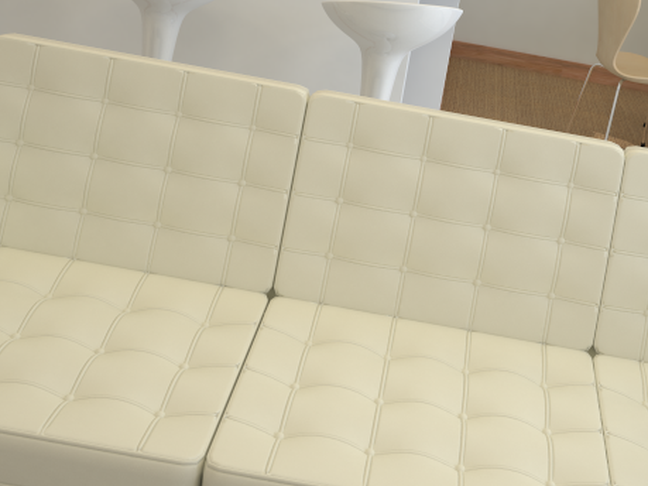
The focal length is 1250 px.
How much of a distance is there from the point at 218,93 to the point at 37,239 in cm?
55

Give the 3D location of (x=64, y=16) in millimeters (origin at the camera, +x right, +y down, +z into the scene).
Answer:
(-926, -808, 4503)

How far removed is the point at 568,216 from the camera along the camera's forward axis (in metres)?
3.00

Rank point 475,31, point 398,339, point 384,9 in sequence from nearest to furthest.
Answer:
point 398,339 → point 384,9 → point 475,31

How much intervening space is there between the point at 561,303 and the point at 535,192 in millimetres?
272

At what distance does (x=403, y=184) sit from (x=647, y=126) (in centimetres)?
357

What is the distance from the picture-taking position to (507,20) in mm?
7391

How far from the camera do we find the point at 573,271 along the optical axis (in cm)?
301

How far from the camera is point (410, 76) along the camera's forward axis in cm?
506

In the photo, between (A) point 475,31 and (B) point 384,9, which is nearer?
(B) point 384,9

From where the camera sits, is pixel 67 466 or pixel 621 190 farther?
pixel 621 190

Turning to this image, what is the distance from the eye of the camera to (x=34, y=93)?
3.09 metres

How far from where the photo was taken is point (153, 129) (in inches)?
121

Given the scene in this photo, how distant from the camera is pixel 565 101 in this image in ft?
22.8

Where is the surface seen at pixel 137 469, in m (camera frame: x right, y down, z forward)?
(-0.34, 0.41, 2.43)

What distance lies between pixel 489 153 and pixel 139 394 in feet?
3.26

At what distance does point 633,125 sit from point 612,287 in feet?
12.7

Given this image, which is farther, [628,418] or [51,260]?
[51,260]

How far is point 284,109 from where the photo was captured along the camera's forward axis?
303cm

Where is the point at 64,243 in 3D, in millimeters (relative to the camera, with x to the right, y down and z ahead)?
(-619, -5, 3111)

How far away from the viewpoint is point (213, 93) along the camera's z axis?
3043 millimetres

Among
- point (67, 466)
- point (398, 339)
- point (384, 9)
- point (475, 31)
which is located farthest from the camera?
point (475, 31)

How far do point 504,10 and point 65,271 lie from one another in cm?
485
